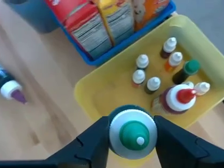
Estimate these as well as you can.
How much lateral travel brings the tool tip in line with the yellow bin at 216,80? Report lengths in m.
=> right: 0.134 m
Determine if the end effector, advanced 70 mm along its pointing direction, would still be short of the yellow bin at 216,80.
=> yes
